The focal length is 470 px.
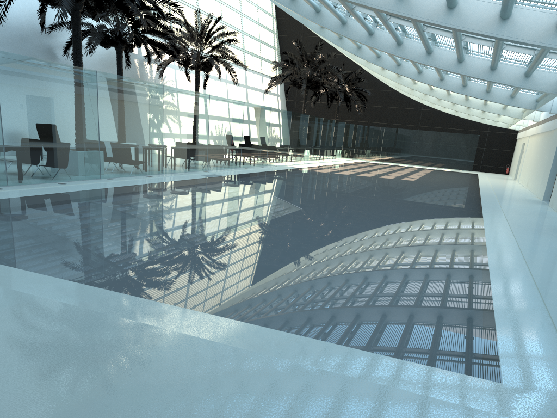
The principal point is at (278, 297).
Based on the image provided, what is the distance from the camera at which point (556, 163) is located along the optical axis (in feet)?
57.2

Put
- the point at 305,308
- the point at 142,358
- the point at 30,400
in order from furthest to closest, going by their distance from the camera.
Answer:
the point at 305,308
the point at 142,358
the point at 30,400

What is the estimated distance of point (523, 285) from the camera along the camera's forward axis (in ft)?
20.5

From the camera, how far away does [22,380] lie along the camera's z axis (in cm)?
297

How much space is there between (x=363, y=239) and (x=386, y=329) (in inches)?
161

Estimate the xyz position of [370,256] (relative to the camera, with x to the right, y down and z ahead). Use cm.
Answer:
(138, -61, 714)

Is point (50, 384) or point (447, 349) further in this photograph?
point (447, 349)

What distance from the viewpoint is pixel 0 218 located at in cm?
741

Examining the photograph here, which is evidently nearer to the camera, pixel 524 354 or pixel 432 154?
pixel 524 354

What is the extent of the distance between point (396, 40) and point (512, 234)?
751 centimetres

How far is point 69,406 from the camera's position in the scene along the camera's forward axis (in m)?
2.75

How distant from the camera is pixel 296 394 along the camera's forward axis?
10.1 ft

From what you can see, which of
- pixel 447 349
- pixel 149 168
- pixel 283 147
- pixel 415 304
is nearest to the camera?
pixel 447 349

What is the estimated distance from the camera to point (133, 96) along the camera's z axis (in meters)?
13.2

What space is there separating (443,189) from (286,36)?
89.3 ft

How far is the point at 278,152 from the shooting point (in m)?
23.8

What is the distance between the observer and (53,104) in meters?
10.8

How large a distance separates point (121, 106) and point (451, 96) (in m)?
19.0

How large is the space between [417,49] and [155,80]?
14858mm

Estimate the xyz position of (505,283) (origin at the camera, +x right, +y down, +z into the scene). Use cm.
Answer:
(302, -19, 631)

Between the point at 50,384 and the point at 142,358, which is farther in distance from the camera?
the point at 142,358

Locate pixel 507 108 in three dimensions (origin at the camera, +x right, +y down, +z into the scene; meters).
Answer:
(11.76, -9.71, 24.33)

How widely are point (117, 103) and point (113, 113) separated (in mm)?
302
